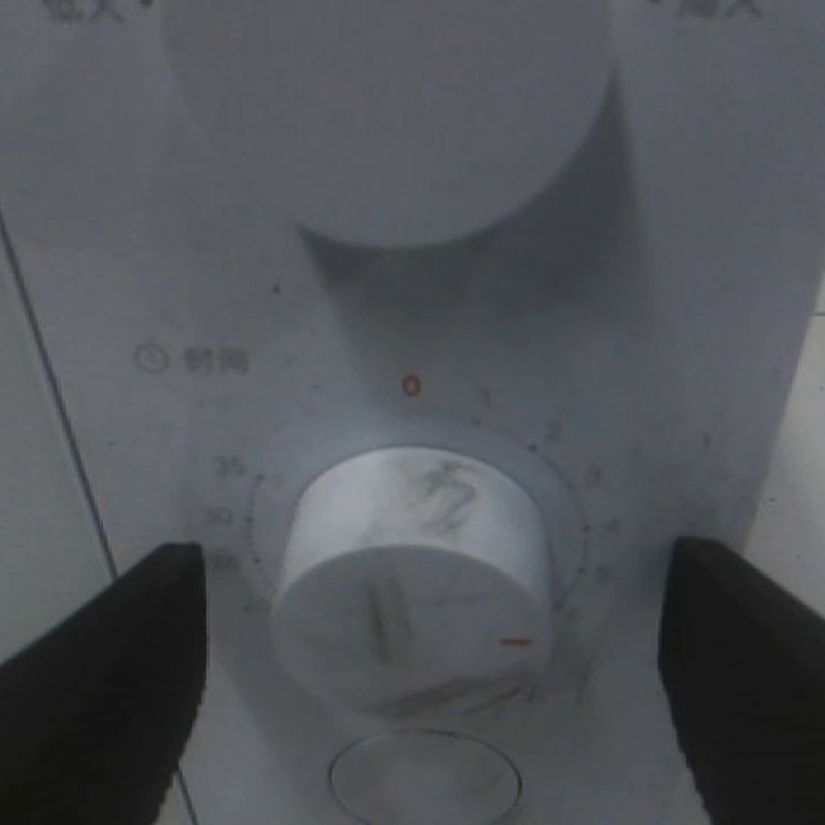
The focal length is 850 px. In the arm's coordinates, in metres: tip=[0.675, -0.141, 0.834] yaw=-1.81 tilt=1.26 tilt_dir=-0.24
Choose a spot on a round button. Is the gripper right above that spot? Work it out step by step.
Round button: pixel (427, 784)
Where the gripper would land: (435, 601)
Error right in the picture ≈ 0.000 m
Error up in the picture ≈ 0.003 m
Picture right, in the arm's axes = (cos(yaw), sin(yaw)) = (cos(-1.81), sin(-1.81)) = (-0.237, -0.972)
Picture up, in the arm's axes = (-sin(yaw), cos(yaw)) = (0.972, -0.237)
Move = error right * picture right + error up * picture up = 0.000 * (-0.237, -0.972) + 0.003 * (0.972, -0.237) = (0.003, -0.001) m
Target = tip + move = (0.675, -0.141) + (0.003, -0.001) = (0.678, -0.142) m
Distance to move = sqrt(0.003^2 + (-0.001)^2) = 0.003 m
Lined up (within 0.02 m)? 0.003 < 0.02, so yes
